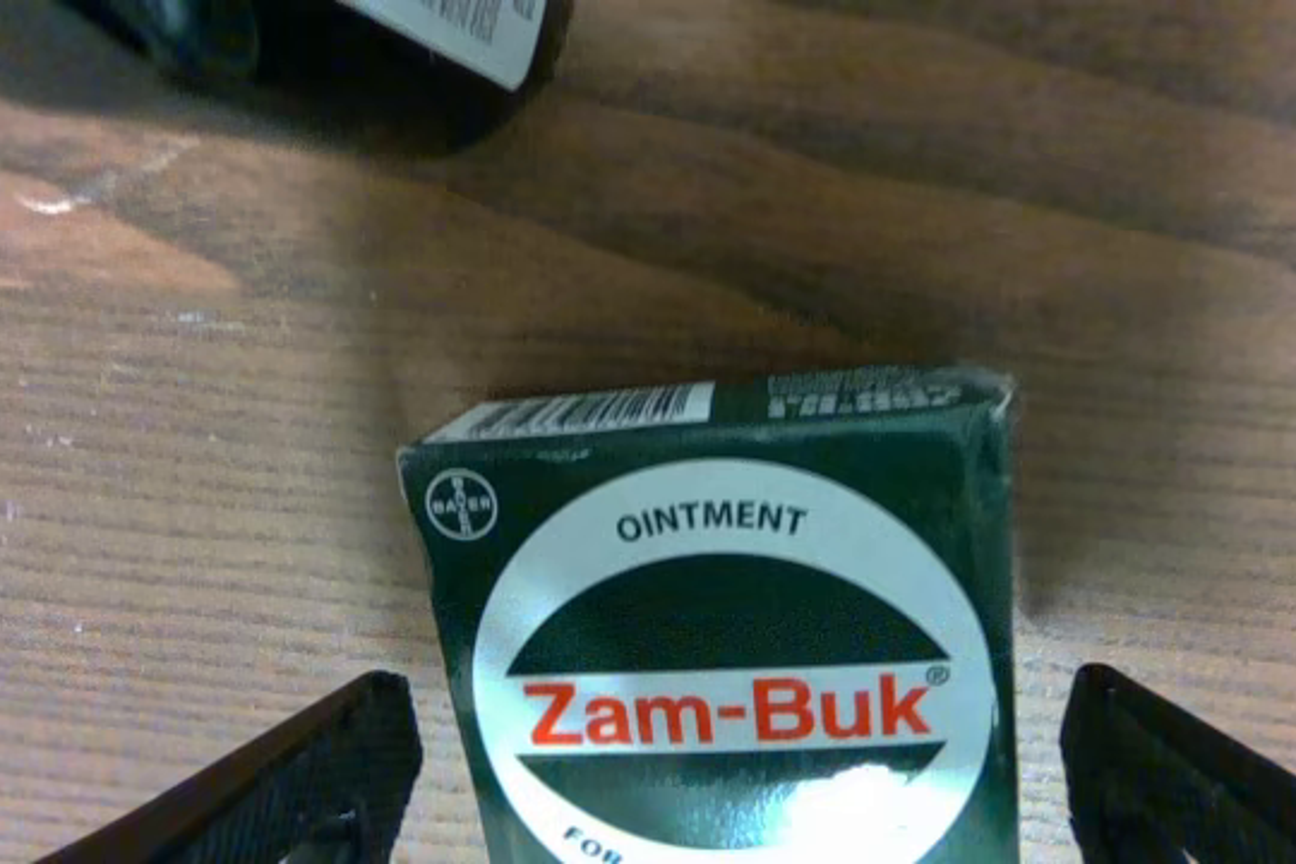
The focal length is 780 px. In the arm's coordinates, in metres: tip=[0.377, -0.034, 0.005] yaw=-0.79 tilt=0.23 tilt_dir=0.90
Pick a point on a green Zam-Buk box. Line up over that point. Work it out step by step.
Green Zam-Buk box: at (723, 591)
Spot straight below the gripper: (712, 709)
Error right in the image ≈ 0.001 m
Error up in the image ≈ 0.020 m
Image right, in the arm's axes = (cos(yaw), sin(yaw)) = (cos(-0.79), sin(-0.79)) = (0.704, -0.710)
Image up, in the arm's axes = (-sin(yaw), cos(yaw)) = (0.710, 0.704)
Move = error right * image right + error up * image up = 0.001 * (0.704, -0.710) + 0.020 * (0.710, 0.704) = (0.015, 0.013) m
Goal = tip + move = (0.377, -0.034) + (0.015, 0.013) = (0.392, -0.021) m
Length of the move = sqrt(0.015^2 + 0.013^2) = 0.01985 m
Lined up already (within 0.02 m)? 0.01985 < 0.02, so yes
